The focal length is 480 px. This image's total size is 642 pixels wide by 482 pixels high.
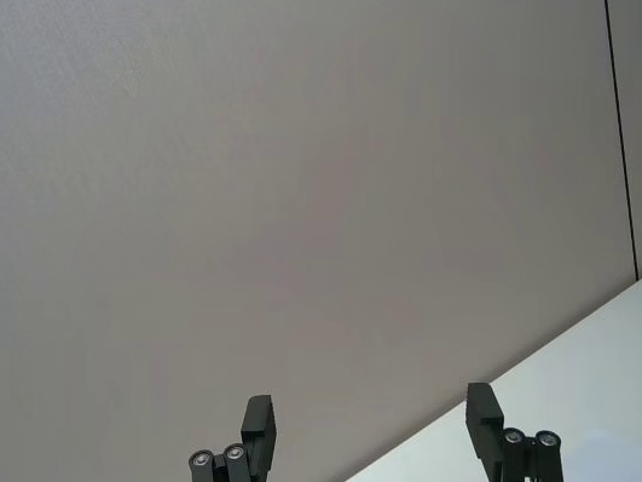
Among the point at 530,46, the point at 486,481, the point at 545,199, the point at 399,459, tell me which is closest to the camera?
the point at 486,481

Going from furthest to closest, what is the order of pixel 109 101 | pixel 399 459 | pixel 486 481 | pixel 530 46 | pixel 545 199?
pixel 545 199, pixel 530 46, pixel 399 459, pixel 486 481, pixel 109 101

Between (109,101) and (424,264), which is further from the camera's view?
(424,264)

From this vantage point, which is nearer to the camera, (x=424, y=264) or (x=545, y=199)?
(x=424, y=264)

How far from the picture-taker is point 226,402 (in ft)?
1.145

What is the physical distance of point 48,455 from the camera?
0.304m

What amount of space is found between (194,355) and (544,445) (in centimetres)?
24.4

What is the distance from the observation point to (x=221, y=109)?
12.50 inches

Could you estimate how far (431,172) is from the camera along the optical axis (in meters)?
0.398

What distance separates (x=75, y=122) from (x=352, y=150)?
18.5cm

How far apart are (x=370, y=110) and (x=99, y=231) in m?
0.208

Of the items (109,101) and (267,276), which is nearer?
(109,101)

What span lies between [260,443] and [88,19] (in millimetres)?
253

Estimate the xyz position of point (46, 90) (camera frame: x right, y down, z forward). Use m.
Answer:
(-0.154, -0.085, 0.275)

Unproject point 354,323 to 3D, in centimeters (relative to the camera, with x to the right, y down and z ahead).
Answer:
(2.8, 6.7, 38.7)

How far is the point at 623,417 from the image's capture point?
0.360 m

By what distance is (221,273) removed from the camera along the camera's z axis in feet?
1.095

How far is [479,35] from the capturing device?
39.9 centimetres

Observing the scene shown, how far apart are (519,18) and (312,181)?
247 mm

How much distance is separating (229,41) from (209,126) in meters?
0.056

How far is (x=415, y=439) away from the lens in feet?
1.327

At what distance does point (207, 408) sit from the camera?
1.127 feet

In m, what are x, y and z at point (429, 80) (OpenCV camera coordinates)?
(0.089, -0.130, 0.384)
